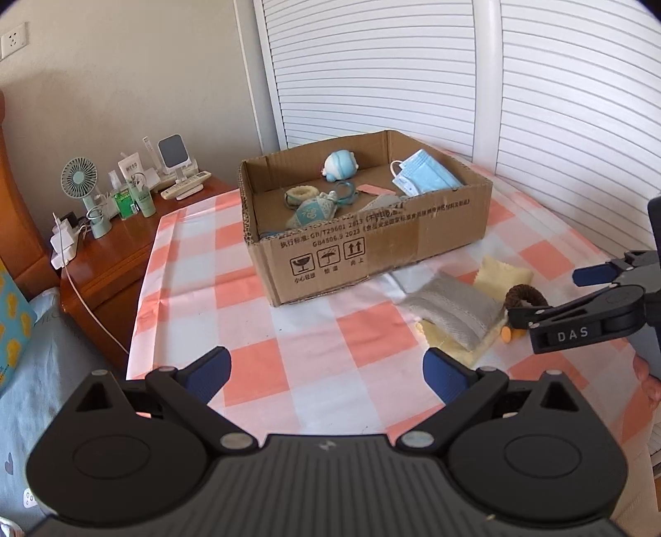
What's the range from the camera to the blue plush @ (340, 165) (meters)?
Around 0.432 m.

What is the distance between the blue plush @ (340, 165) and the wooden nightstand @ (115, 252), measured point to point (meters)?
Around 0.495 m.

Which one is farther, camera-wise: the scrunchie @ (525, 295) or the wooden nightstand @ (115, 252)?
The wooden nightstand.

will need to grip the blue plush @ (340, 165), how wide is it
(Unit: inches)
Around 2.2 in.

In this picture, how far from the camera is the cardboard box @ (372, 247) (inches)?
Around 11.0 in.

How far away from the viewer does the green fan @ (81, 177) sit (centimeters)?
Around 53.6 cm.

